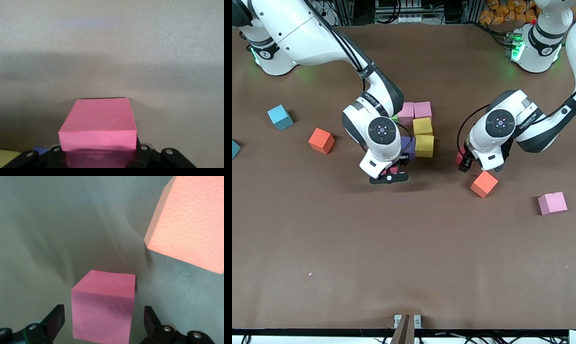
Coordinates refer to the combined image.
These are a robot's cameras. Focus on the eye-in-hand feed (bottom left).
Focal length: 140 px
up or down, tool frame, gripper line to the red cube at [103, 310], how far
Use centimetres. up: 1.8
